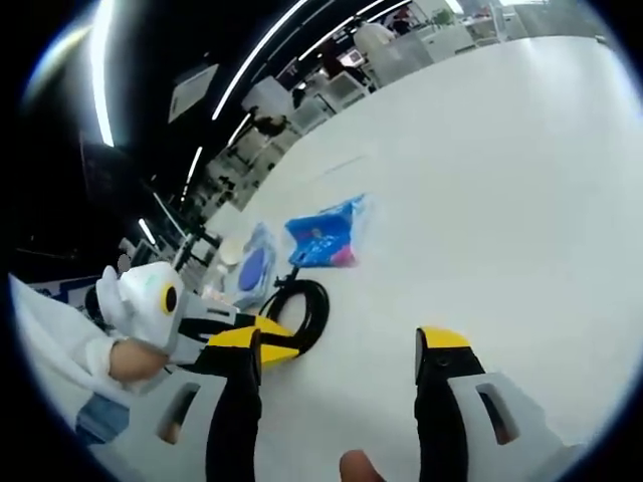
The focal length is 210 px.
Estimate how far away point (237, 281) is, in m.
0.454
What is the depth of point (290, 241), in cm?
38.2
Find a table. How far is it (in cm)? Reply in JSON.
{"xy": [502, 181], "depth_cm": 15.6}
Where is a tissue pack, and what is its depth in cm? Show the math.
Position in the image: (327, 233)
Opposite edges: (324, 210), (327, 267)
Apparent size = √((327 - 324)² + (267 - 210)²) = 57 px
True size ≈ 7.8 cm
Depth = focal length × true size / apparent size = 210 × 7.8 / 57 = 28.7 cm
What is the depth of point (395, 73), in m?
1.097
